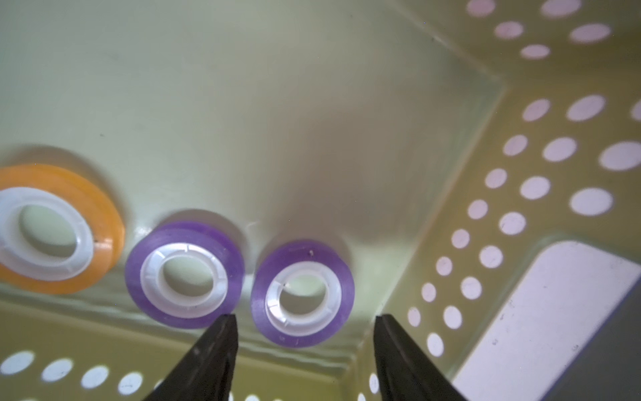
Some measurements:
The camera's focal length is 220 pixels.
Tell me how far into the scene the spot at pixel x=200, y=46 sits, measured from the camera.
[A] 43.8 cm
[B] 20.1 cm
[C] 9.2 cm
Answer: C
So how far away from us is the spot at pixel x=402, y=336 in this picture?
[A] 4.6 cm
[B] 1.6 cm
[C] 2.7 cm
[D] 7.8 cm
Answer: D
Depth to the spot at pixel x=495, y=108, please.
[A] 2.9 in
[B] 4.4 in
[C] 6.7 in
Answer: B
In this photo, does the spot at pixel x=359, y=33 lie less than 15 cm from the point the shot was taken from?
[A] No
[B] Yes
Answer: B
